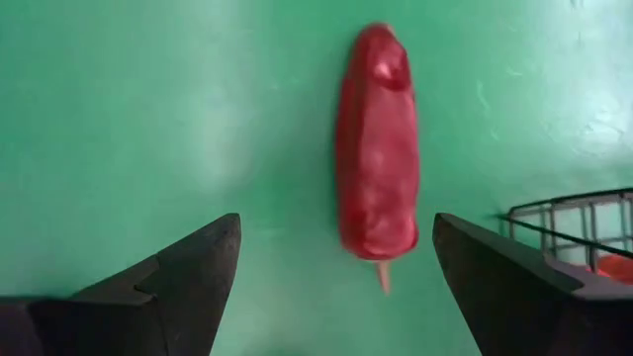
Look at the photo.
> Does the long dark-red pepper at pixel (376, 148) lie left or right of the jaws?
Hmm, right.
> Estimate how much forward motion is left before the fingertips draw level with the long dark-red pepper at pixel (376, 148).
Approximately 5.2 cm.
